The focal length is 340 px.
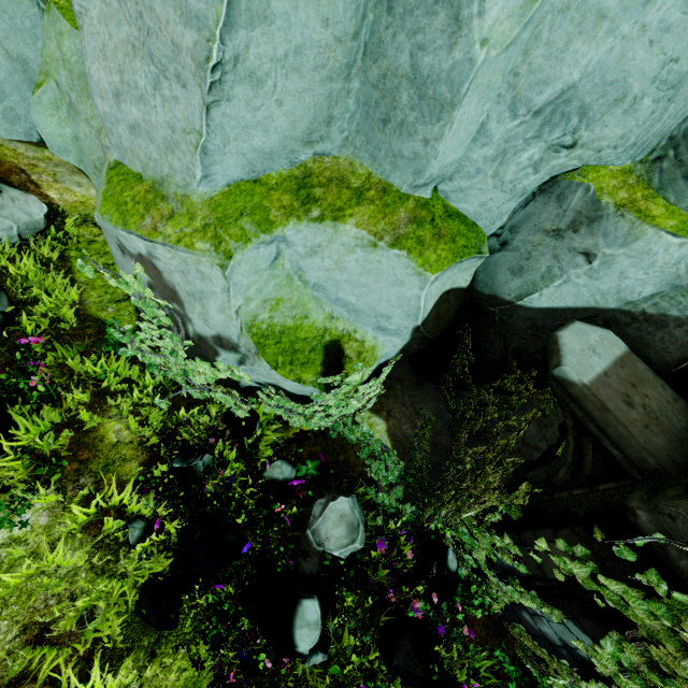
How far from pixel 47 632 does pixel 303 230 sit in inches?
174

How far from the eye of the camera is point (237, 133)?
125 inches

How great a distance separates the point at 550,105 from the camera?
9.70 feet

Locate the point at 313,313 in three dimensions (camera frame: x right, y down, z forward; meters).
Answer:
(-0.38, -0.38, 4.26)

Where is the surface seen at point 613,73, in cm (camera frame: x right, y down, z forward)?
(212, -213, 271)

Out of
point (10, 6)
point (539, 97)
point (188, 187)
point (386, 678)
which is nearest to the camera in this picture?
point (539, 97)

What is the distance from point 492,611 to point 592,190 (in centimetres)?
490

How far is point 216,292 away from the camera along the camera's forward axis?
3748 millimetres

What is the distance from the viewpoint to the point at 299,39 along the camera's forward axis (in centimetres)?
266

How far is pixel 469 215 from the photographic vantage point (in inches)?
155

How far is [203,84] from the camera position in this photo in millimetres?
2734

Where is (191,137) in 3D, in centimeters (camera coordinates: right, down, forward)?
(-140, -190, 316)

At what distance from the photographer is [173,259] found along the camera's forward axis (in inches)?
147

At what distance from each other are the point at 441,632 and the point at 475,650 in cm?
70

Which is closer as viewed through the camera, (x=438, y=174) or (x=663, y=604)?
(x=663, y=604)

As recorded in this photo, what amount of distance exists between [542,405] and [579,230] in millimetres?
1990

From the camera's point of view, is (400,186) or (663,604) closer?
(663,604)

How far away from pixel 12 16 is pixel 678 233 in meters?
8.78

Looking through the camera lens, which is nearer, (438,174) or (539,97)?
(539,97)

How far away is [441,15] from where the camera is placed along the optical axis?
2549 mm

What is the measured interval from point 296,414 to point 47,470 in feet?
8.74

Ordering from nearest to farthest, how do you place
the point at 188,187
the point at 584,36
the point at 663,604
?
the point at 663,604 < the point at 584,36 < the point at 188,187

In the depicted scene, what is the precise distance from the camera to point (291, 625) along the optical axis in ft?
11.3
